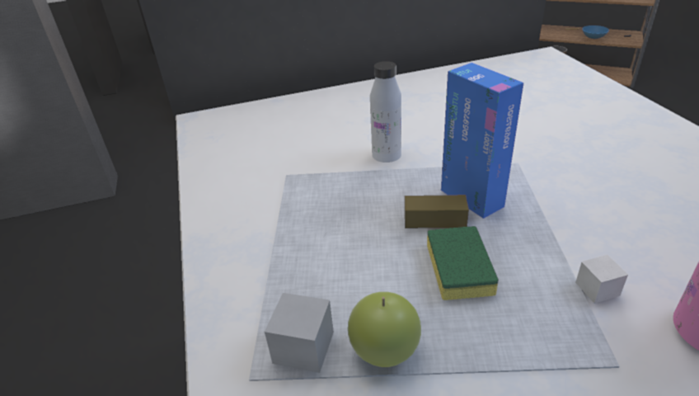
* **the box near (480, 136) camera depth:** 57.8 centimetres.
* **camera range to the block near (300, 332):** 44.8 centimetres.
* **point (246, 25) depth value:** 93.0 centimetres.
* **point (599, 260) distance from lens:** 51.9 centimetres.
